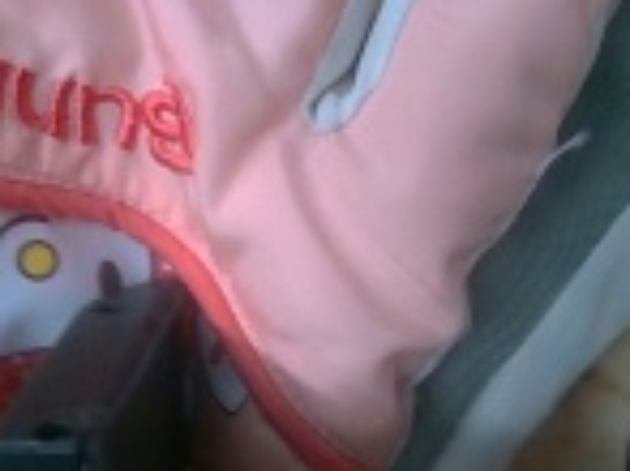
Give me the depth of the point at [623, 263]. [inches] 4.4 in.
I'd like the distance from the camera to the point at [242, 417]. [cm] 9.2 cm.
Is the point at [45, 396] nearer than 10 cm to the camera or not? Yes.
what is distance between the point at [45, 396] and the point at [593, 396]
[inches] 2.9 in.
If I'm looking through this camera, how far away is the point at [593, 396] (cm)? 11.8 cm.
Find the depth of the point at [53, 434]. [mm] 68 mm.
